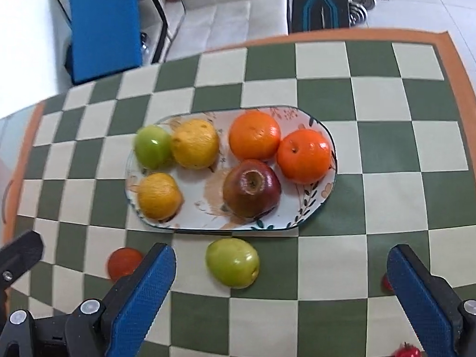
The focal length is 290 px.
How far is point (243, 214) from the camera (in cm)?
30.2
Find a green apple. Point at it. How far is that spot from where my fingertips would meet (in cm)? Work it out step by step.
Where the fingertips would meet: pixel (282, 246), depth ≈ 12.9 cm
Green apple: pixel (233, 262), depth ≈ 28.5 cm
Forward = object depth - fingertip depth = 28.5 - 12.9 = 15.6 cm
Right of the fingertips ≈ -5.0 cm
Down from the fingertips ≈ 6.2 cm
Straight-line distance = √(forward² + right² + down²) = √(15.6² + (-5.0)² + 6.2²) = 17.5 cm
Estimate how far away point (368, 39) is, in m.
0.430
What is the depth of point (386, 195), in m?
0.337
